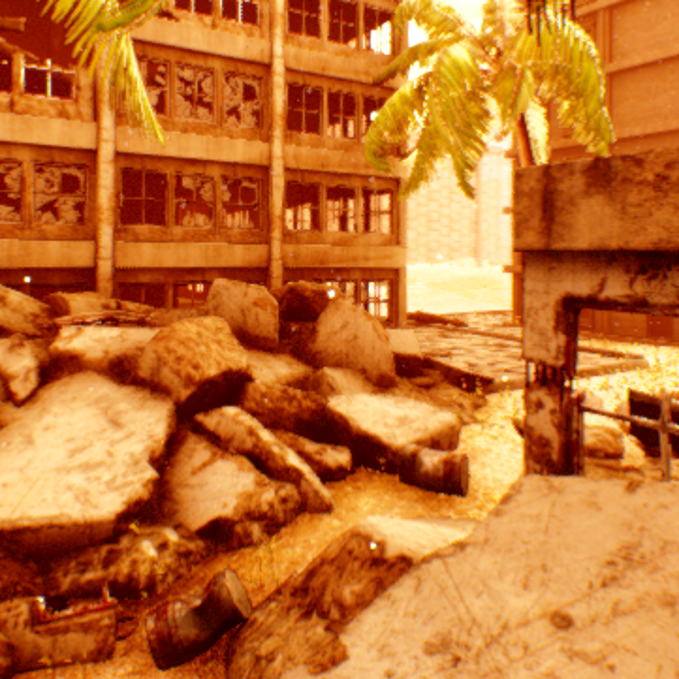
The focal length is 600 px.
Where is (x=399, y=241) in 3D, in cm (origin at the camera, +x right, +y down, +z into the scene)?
(197, -342, 2032)

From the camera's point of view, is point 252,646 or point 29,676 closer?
point 252,646

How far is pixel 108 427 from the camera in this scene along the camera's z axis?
29.3 ft

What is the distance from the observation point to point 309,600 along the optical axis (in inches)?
219

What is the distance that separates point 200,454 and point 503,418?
6.79 meters

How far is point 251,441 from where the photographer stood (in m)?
8.86

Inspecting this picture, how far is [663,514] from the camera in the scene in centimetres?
343

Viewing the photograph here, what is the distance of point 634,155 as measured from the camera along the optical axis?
13.6 feet

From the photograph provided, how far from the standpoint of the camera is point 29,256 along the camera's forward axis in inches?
538

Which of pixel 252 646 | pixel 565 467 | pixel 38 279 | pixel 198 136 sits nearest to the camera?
pixel 565 467

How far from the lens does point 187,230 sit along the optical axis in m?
16.0

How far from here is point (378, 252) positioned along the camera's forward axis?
65.1ft

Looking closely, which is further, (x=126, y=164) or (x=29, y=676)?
(x=126, y=164)

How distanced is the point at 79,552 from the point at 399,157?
16131mm

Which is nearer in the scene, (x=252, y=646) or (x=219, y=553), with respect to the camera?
(x=252, y=646)

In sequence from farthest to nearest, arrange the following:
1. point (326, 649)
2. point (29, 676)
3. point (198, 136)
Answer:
point (198, 136), point (29, 676), point (326, 649)

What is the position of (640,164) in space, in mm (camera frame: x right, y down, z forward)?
(2005, -1205, 4121)

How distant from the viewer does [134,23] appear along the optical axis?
308 centimetres

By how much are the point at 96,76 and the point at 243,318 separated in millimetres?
7851

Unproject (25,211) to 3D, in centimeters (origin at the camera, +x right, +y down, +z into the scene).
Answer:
(-760, -310, 1358)

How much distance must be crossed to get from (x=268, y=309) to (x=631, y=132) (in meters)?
22.3

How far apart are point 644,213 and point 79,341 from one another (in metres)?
9.60

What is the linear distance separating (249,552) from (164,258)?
9944 millimetres
